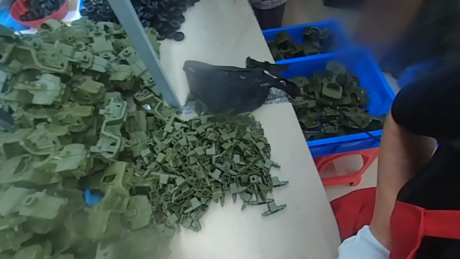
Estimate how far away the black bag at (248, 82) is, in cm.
77.7
